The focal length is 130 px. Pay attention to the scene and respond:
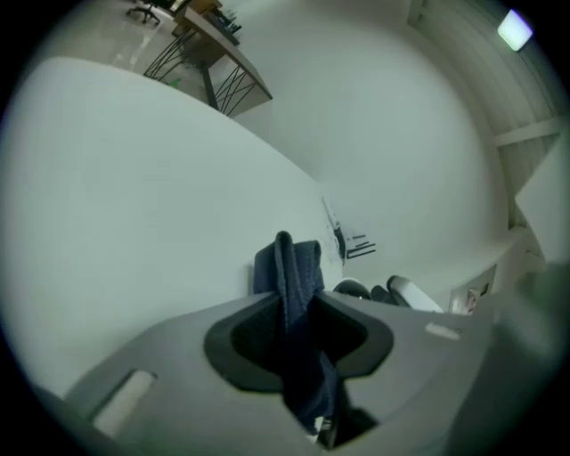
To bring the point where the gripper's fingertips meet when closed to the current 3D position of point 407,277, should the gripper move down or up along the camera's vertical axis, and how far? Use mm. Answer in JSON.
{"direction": "down", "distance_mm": 361}

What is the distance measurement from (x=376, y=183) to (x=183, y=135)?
3.547ft

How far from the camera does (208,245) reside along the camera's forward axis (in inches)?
4.16

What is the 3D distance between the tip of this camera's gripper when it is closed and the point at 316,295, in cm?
1.8

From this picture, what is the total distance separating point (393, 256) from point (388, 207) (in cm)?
38.8

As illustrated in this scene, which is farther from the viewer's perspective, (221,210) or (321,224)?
(321,224)

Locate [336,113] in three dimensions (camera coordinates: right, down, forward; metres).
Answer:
(0.363, -0.889, 0.837)

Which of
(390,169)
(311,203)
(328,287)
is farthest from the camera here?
(390,169)

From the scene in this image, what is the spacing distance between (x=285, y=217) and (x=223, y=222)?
0.15 meters

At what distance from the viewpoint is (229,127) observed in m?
0.19

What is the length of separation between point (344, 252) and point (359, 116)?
1.02m

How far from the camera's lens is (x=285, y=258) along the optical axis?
107mm

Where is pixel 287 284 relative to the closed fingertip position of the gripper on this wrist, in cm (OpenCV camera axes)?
(-1.0, -0.8, -1.1)

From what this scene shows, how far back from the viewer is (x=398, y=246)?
85.8 cm

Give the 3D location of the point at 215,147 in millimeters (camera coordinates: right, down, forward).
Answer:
(-97, -104, 148)

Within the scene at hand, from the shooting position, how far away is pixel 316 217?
0.53m

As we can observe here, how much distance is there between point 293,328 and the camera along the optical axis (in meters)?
0.09

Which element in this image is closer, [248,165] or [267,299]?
[267,299]

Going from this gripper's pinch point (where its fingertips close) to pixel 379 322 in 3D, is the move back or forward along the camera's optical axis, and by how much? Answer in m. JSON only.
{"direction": "back", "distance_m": 0.058}

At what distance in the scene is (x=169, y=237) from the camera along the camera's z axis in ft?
0.26

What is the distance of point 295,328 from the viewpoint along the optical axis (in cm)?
9.1

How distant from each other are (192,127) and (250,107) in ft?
4.64

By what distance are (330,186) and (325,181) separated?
0.06 meters

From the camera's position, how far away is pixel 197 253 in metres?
0.10

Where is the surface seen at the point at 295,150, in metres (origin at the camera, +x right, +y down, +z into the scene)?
(0.043, -0.615, 1.004)

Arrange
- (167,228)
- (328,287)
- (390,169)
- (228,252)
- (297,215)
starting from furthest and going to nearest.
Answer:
(390,169)
(328,287)
(297,215)
(228,252)
(167,228)

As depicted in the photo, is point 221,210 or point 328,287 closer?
point 221,210
